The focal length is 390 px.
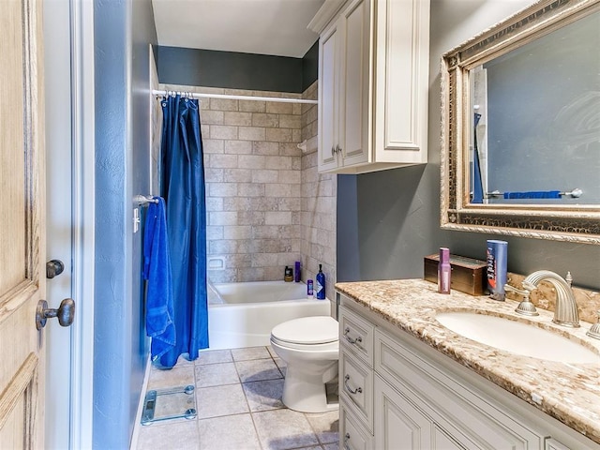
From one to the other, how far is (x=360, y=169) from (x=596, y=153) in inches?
47.4

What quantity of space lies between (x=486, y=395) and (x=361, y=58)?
4.80ft

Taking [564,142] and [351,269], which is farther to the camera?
[351,269]

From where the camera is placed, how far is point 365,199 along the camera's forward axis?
7.68 feet

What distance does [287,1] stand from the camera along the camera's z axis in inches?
106

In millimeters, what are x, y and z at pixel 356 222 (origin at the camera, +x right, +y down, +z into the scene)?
(361, -15, 2477)

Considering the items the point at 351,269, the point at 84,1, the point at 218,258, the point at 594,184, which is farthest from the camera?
the point at 218,258

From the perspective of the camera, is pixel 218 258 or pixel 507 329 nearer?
pixel 507 329

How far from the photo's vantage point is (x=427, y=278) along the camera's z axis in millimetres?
1653

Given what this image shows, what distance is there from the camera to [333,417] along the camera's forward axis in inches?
84.6

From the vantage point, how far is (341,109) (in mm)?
1978

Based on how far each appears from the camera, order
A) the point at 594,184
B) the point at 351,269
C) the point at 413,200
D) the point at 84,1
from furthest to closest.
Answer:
the point at 351,269 → the point at 413,200 → the point at 84,1 → the point at 594,184

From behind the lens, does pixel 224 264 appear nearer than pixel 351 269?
No

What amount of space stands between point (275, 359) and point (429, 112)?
6.72 feet

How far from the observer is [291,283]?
374cm

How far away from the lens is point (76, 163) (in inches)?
56.1

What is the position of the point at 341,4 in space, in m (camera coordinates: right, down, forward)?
(0.21, -1.11, 1.95)

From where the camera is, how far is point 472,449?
848mm

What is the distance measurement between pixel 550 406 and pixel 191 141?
2.83 meters

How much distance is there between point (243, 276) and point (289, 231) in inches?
24.5

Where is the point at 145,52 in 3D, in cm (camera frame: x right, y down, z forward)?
(-91, -102, 230)

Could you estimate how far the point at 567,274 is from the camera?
44.6 inches

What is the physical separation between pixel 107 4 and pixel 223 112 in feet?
6.93
